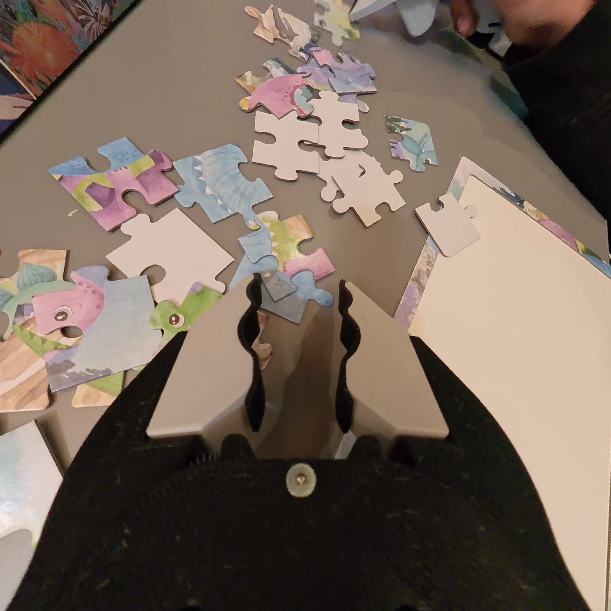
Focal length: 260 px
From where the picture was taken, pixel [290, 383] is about 14.3 cm away.
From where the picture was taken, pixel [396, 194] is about 20.2 cm away.
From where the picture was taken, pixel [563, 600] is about 4.0 cm away.
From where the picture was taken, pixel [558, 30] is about 22.7 cm away.
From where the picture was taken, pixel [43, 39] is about 14.0 cm away.
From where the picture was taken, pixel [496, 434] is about 6.2 cm away.
